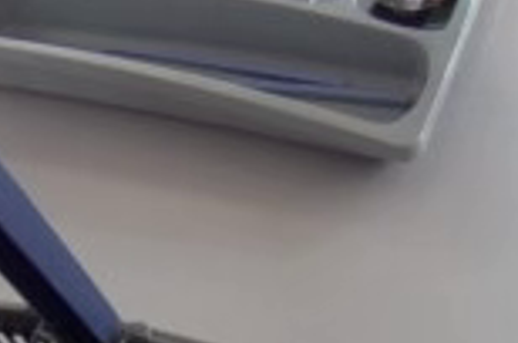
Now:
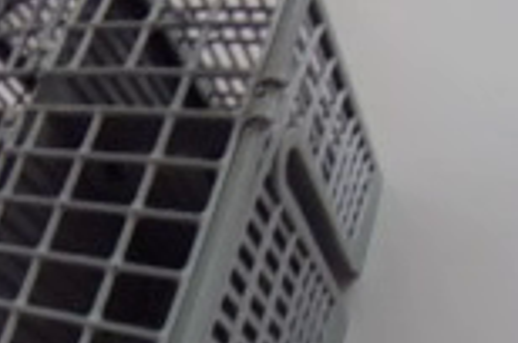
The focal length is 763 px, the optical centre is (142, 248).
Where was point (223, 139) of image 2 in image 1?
out of view
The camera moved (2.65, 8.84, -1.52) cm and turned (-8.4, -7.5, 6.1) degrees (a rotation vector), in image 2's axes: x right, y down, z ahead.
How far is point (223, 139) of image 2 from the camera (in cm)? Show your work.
Same point in image 1: out of view, so can't triangulate
Depth: about 18.5 cm
